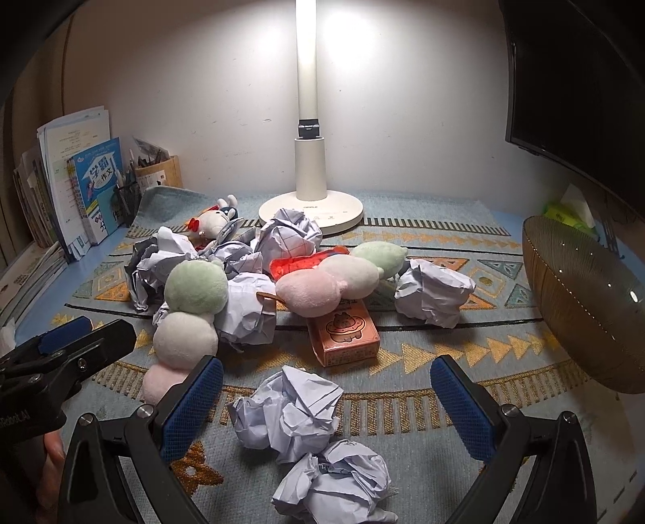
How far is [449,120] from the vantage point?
331 mm

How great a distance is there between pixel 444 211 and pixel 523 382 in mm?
331

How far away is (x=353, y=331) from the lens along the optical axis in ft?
0.557

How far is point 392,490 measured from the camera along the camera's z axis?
0.100 meters

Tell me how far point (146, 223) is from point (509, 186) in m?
0.736

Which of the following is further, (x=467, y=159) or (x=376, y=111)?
(x=467, y=159)

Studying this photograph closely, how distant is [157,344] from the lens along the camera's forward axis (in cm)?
13.3

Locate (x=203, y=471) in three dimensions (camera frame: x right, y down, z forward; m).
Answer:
(-0.074, 0.112, 0.106)

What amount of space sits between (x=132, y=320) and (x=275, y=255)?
0.173 meters

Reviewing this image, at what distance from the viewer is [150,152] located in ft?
1.119

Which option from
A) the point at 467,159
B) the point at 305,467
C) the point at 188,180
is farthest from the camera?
the point at 188,180

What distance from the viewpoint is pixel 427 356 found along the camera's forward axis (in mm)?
173

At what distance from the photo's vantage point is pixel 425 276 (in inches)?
6.75

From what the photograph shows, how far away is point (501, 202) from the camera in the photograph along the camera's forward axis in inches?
16.07

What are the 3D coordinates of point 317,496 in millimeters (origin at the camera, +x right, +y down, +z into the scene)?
(-4, 90, 78)

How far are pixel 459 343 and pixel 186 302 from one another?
206 millimetres

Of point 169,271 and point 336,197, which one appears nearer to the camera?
point 169,271
